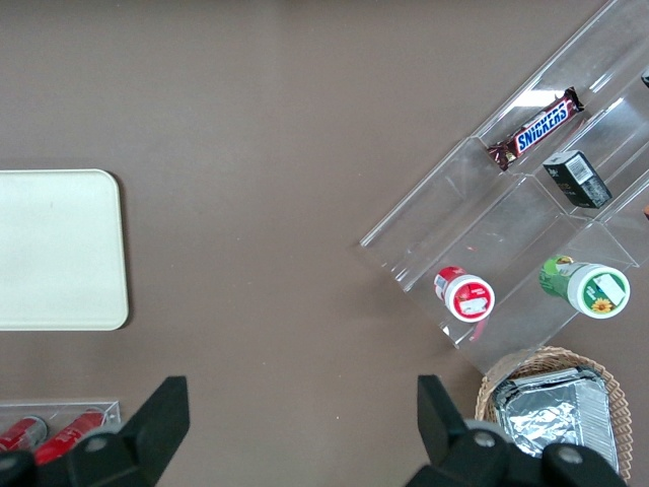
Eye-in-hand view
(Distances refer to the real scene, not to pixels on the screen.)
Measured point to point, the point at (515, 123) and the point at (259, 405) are 58.5cm apart.
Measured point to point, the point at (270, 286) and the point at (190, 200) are 18.1cm apart.
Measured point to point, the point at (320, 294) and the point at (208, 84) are 35.6cm apart.
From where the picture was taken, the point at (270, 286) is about 63.0cm away.
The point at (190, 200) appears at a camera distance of 61.9cm.
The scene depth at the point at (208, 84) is 59.4cm.
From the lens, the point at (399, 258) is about 61.5cm away.
